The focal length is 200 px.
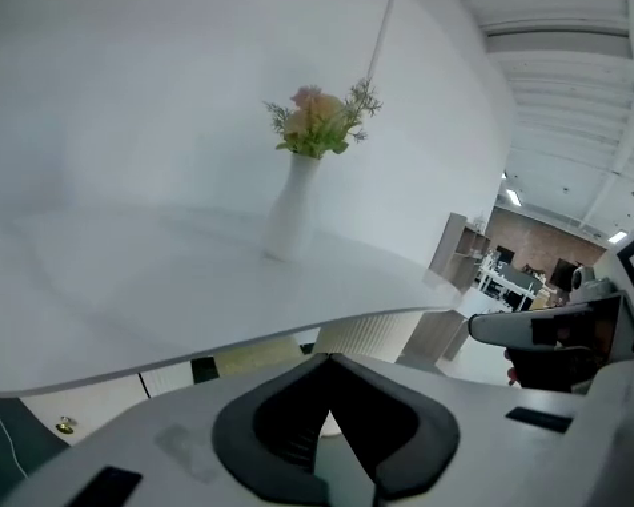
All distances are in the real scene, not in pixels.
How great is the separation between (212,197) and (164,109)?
299mm

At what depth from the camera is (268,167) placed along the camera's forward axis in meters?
0.627

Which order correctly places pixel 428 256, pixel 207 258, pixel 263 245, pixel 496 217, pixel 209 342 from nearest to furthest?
pixel 209 342 < pixel 207 258 < pixel 263 245 < pixel 428 256 < pixel 496 217

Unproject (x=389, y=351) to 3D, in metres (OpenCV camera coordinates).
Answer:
(0.207, 0.283, 0.523)

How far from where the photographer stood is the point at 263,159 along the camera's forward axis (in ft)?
2.003

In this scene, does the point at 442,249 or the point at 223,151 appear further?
the point at 442,249

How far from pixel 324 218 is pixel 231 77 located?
1.919ft

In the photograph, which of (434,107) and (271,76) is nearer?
(271,76)

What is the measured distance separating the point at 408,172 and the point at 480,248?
1.196m

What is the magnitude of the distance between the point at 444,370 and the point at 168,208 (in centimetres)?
190.0

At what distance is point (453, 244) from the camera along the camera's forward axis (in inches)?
49.18

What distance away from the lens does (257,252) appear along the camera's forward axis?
36.4cm

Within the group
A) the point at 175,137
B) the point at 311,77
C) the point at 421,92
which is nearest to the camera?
the point at 175,137

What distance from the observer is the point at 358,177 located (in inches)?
31.53

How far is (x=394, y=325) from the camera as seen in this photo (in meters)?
0.484

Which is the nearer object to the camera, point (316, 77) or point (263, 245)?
point (263, 245)

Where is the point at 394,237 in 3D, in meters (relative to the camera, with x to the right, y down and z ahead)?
(0.423, -0.088, 1.049)

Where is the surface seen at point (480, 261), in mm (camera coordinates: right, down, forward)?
(1578, 74, 1627)

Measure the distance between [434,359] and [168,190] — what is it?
1.802m

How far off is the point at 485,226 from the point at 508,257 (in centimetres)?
373.8

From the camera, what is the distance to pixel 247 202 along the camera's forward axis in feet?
2.105

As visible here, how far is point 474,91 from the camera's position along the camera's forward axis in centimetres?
93.5

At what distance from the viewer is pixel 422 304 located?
33.7 centimetres
